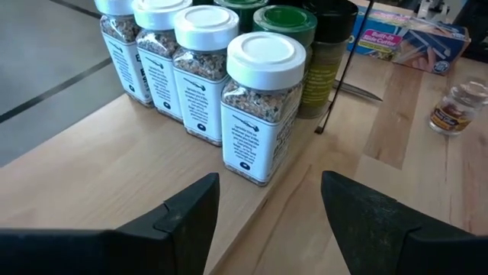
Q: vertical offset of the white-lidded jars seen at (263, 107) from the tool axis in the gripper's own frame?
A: It's 2.3cm up in the gripper's frame.
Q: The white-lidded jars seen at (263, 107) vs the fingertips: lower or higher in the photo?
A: The white-lidded jars seen at (263, 107) is higher in the photo.
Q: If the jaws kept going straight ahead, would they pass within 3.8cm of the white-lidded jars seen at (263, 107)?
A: yes
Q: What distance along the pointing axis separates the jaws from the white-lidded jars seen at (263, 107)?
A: The white-lidded jars seen at (263, 107): 5.0cm.
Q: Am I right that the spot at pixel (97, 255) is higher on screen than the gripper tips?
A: No.
